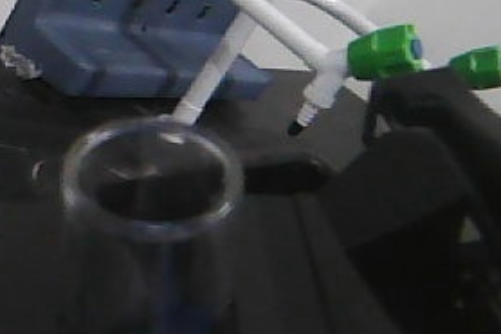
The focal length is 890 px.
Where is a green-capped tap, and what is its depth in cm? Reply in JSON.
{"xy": [388, 53], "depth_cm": 65.9}
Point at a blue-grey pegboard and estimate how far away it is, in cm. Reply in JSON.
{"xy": [119, 13], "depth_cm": 94.8}
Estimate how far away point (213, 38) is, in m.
1.105
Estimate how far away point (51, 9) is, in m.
0.857
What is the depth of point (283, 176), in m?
1.012
